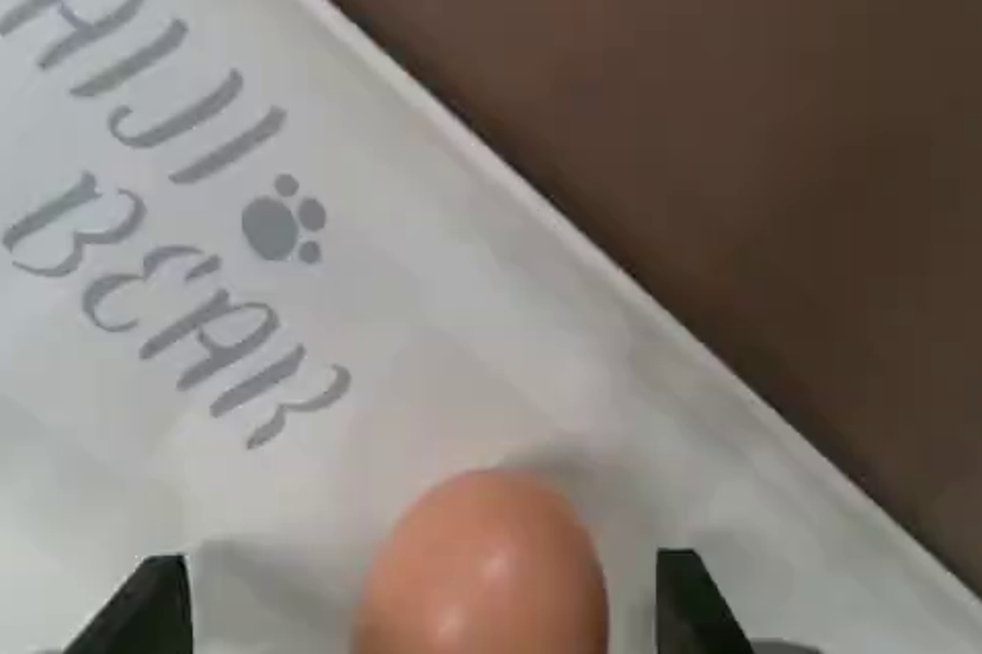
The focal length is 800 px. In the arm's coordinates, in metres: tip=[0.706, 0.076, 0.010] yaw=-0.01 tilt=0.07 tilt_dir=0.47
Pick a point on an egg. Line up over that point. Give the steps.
Egg: at (480, 605)
Spot straight below the gripper: (430, 558)
Gap right in the image ≈ 0.008 m
Gap up in the image ≈ 0.006 m (as if seen from straight overhead; perspective puts the point's pixel below the landing spot)
Image right, in the arm's axes = (cos(yaw), sin(yaw)) = (cos(-0.01), sin(-0.01)) = (1.000, -0.010)
Image up, in the arm's axes = (-sin(yaw), cos(yaw)) = (0.010, 1.000)
Move = gap right · image right + gap up · image up = 0.008 · (1.000, -0.010) + 0.006 · (0.010, 1.000) = (0.008, 0.006) m
New position = tip + move = (0.706, 0.076) + (0.008, 0.006) = (0.714, 0.082) m
Length of the move = √(0.008² + 0.006²) = 0.010 m
Already lined up (within 0.02 m)? 0.010 < 0.02, so yes
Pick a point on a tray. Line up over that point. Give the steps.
Tray: at (126, 398)
Spot straight below the gripper: (430, 558)
Gap right in the image ≈ -0.056 m
Gap up in the image ≈ 0.033 m
Image right, in the arm's axes = (cos(yaw), sin(yaw)) = (cos(-0.01), sin(-0.01)) = (1.000, -0.010)
Image up, in the arm's axes = (-sin(yaw), cos(yaw)) = (0.010, 1.000)
Move = gap right · image right + gap up · image up = -0.056 · (1.000, -0.010) + 0.033 · (0.010, 1.000) = (-0.056, 0.034) m
New position = tip + move = (0.706, 0.076) + (-0.056, 0.034) = (0.650, 0.110) m
Length of the move = √((-0.056)² + 0.034²) = 0.066 m
Already lined up (within 0.02 m)? 0.066 ≥ 0.02, so no
